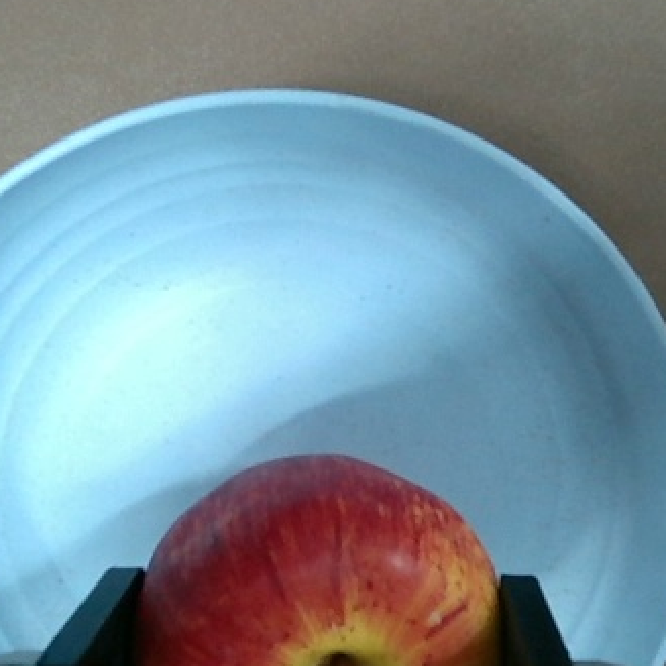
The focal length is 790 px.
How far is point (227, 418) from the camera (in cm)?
19.7
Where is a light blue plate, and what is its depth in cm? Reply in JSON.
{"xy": [102, 349], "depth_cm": 19.1}
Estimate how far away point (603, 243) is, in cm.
17.4
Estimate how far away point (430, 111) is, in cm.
19.2
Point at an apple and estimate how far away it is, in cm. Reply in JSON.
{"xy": [320, 636], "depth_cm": 13.1}
